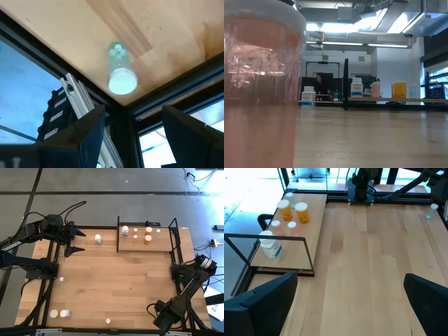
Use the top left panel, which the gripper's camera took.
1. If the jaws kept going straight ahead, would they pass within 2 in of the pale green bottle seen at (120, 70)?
Yes.
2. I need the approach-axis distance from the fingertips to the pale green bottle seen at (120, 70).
Roughly 2.7 cm ahead of the tips.
